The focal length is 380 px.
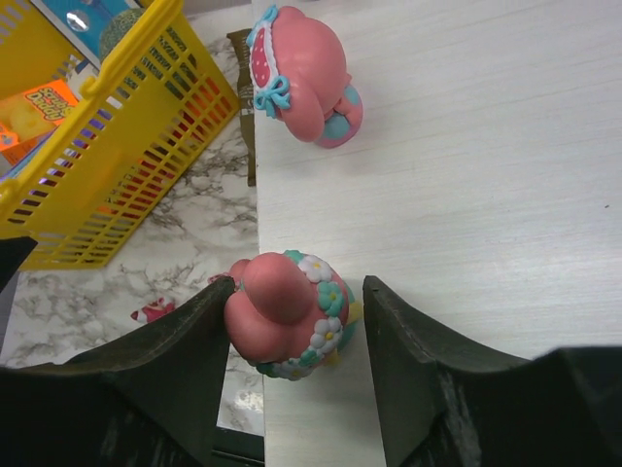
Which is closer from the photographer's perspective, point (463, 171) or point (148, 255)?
point (463, 171)

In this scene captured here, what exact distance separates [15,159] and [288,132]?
1.934 ft

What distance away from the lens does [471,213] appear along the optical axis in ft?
0.529

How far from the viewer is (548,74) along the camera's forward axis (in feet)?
0.535

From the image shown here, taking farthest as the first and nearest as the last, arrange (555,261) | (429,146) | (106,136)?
(106,136) → (429,146) → (555,261)

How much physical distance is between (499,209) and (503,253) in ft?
0.061

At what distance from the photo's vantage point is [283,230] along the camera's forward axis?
18.7cm

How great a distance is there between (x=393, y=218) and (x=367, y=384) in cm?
7.3

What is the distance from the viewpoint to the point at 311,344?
5.12 inches

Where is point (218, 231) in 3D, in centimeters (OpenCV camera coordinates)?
(-15.2, -0.7, 60.9)

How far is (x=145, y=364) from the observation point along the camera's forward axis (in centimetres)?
7.0

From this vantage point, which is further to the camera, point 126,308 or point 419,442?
point 126,308

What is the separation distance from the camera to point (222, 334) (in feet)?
0.412

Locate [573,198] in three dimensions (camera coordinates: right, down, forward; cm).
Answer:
(10.4, -1.5, 15.0)

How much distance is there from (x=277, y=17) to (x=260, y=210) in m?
0.087

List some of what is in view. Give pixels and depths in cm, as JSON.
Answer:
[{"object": "flower wreath", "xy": [327, 336], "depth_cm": 13.2}]

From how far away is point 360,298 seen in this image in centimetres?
16.9

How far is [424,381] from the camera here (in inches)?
2.67
